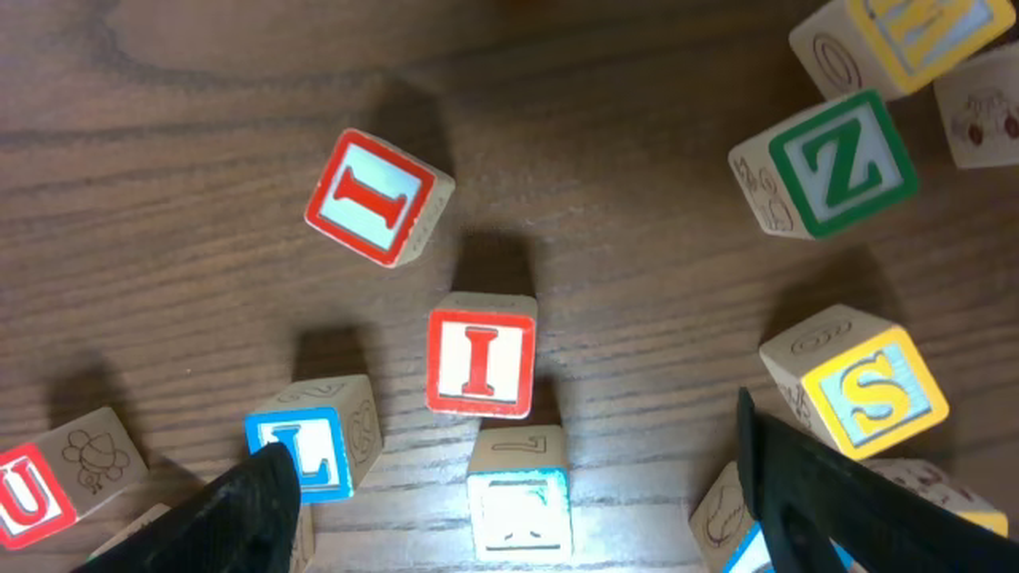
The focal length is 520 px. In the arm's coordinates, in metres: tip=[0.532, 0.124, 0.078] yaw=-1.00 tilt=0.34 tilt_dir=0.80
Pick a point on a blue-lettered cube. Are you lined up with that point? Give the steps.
Blue-lettered cube: at (518, 483)
Going straight down, the gripper lands at: (519, 390)
Error right in the picture ≈ 0.000 m
Error up in the picture ≈ -0.028 m
Picture right, in the arm's axes = (cos(yaw), sin(yaw)) = (cos(-1.00), sin(-1.00)) = (0.540, -0.841)
Picture up, in the arm's axes = (-sin(yaw), cos(yaw)) = (0.841, 0.540)
Move = error right × picture right + error up × picture up = 0.000 × (0.540, -0.841) + (-0.028) × (0.841, 0.540) = (-0.024, -0.015) m
Target = tip + move = (0.532, 0.124) + (-0.024, -0.015) = (0.508, 0.109) m
Length of the move = √((-0.024)² + (-0.015)²) = 0.028 m
Lined up (within 0.02 m)? 0.028 ≥ 0.02, so no
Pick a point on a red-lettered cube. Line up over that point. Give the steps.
Red-lettered cube: at (483, 325)
Going straight down, the gripper lands at: (519, 390)
Error right in the picture ≈ -0.010 m
Error up in the picture ≈ 0.018 m
Picture right, in the arm's axes = (cos(yaw), sin(yaw)) = (cos(-1.00), sin(-1.00)) = (0.540, -0.841)
Picture up, in the arm's axes = (-sin(yaw), cos(yaw)) = (0.841, 0.540)
Move = error right × picture right + error up × picture up = -0.010 × (0.540, -0.841) + 0.018 × (0.841, 0.540) = (0.010, 0.018) m
Target = tip + move = (0.532, 0.124) + (0.010, 0.018) = (0.542, 0.142) m
Length of the move = √(0.010² + 0.018²) = 0.021 m
Lined up already (within 0.02 m)? 0.021 ≥ 0.02, so no
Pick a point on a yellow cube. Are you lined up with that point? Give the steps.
Yellow cube: at (844, 363)
Going straight down, the gripper lands at: (519, 390)
Error right in the picture ≈ 0.088 m
Error up in the picture ≈ 0.010 m
Picture right, in the arm's axes = (cos(yaw), sin(yaw)) = (cos(-1.00), sin(-1.00)) = (0.540, -0.841)
Picture up, in the arm's axes = (-sin(yaw), cos(yaw)) = (0.841, 0.540)
Move = error right × picture right + error up × picture up = 0.088 × (0.540, -0.841) + 0.010 × (0.841, 0.540) = (0.056, -0.069) m
Target = tip + move = (0.532, 0.124) + (0.056, -0.069) = (0.588, 0.055) m
Length of the move = √(0.056² + (-0.069)²) = 0.089 m
Lined up (within 0.02 m)? 0.089 ≥ 0.02, so no
